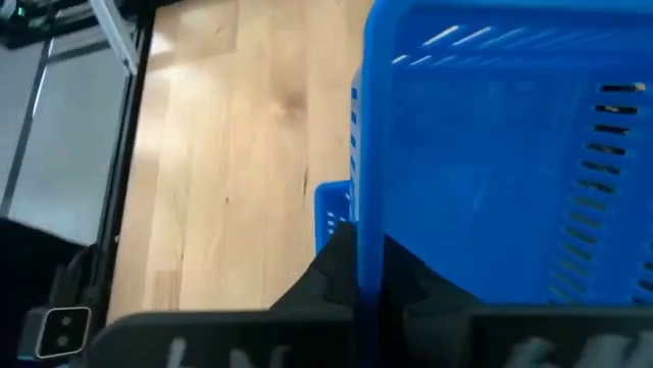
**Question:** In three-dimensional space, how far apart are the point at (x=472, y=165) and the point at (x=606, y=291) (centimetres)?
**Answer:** 8.1 cm

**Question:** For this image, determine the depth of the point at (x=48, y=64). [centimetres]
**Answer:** 195.6 cm

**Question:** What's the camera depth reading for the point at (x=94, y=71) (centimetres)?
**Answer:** 180.6 cm

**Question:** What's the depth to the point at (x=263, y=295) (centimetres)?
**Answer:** 31.4 cm

